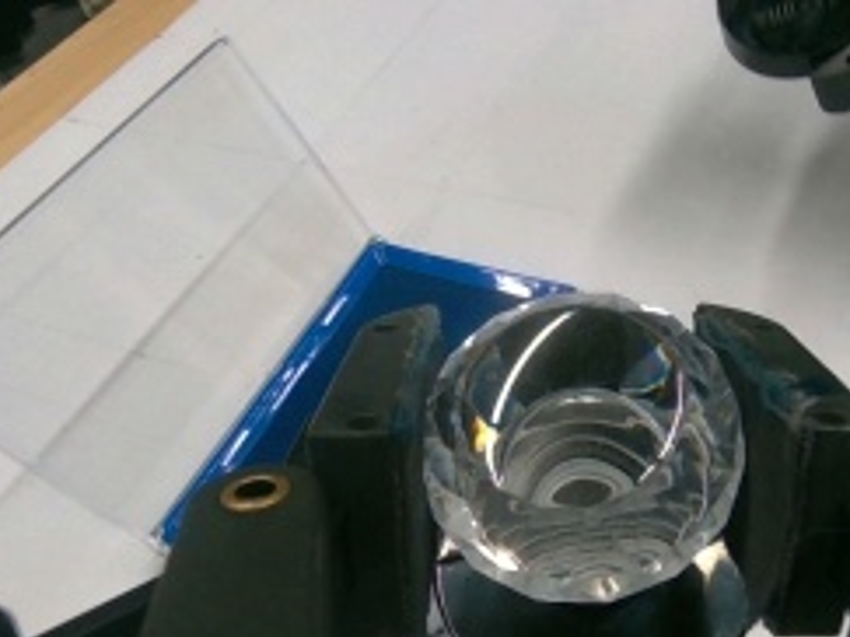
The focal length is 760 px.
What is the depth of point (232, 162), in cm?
24.5
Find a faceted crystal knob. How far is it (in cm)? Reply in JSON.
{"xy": [582, 414], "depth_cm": 9.0}
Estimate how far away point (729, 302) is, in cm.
27.4
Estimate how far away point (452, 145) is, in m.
0.344
